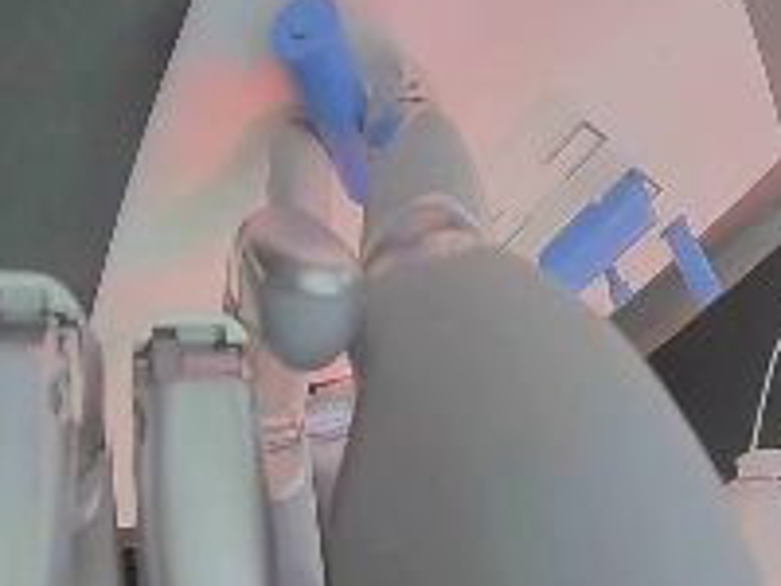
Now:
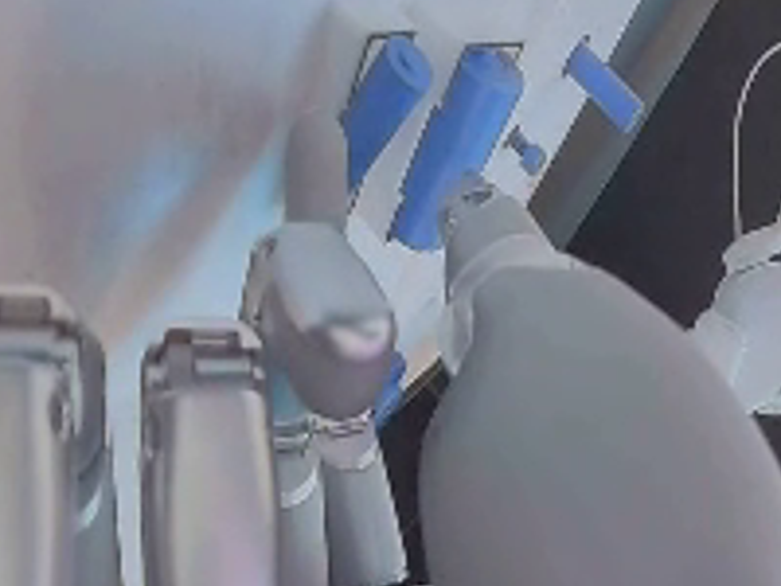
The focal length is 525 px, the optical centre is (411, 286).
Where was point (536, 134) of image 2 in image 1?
[628, 274]
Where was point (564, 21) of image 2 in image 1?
[678, 191]
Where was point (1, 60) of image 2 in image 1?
out of view
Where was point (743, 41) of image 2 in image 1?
out of view
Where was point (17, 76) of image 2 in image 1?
out of view
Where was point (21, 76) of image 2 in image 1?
out of view
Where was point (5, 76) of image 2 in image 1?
out of view
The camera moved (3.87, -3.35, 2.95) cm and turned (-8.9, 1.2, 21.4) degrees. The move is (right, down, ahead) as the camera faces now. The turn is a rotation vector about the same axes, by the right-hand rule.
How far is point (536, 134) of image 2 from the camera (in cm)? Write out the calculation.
Match in image 1: (628, 274)
Lens distortion: too large to triangulate
Estimated depth ≈ 29.4 cm
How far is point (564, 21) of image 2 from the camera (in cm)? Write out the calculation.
Match in image 1: (678, 191)
Lens distortion: too large to triangulate
Estimated depth ≈ 23.0 cm
